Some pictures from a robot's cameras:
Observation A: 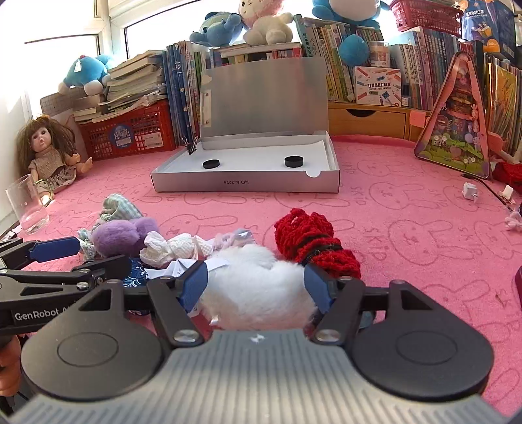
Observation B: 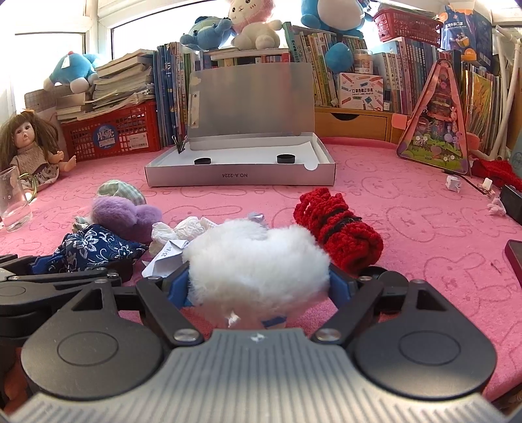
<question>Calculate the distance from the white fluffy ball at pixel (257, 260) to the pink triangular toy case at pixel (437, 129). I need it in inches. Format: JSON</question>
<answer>{"value_in": 20.6}</answer>
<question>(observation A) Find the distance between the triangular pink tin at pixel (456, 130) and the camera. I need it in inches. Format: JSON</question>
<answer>{"value_in": 13.5}</answer>
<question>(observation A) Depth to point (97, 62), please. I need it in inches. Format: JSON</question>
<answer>{"value_in": 20.9}</answer>
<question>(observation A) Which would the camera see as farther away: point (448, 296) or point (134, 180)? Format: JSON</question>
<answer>{"value": "point (134, 180)"}</answer>
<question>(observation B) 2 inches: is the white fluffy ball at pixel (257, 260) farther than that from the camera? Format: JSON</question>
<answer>{"value": true}</answer>
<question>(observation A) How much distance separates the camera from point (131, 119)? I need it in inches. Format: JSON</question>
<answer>{"value_in": 23.9}</answer>
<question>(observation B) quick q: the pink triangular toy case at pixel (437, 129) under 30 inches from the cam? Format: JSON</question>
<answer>{"value": true}</answer>
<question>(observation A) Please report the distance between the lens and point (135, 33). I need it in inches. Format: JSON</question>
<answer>{"value_in": 27.1}</answer>
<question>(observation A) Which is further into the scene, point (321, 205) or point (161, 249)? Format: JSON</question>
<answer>{"value": "point (321, 205)"}</answer>
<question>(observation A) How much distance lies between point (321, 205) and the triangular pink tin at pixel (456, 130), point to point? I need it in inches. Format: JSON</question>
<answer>{"value_in": 13.7}</answer>
